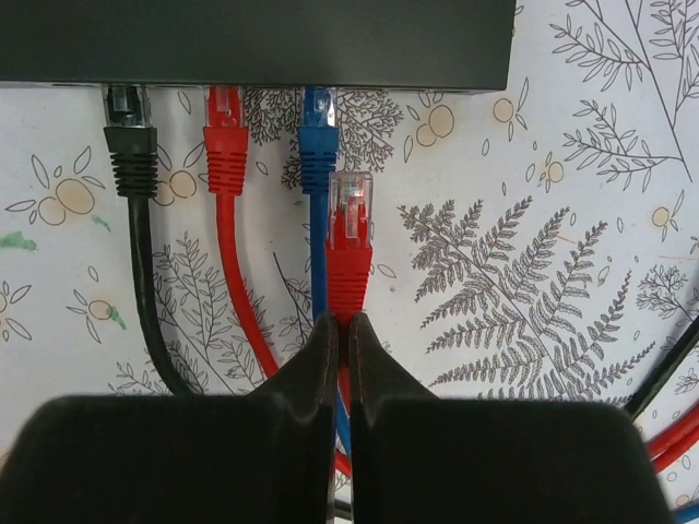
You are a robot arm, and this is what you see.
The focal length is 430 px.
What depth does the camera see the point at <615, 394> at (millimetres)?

The camera is 211 mm from the point at <615, 394>.

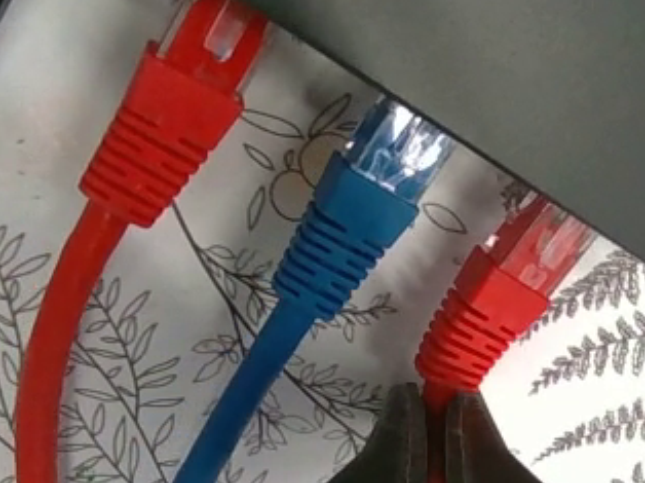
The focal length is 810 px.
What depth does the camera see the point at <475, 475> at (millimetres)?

The camera is 94 mm from the point at <475, 475>.

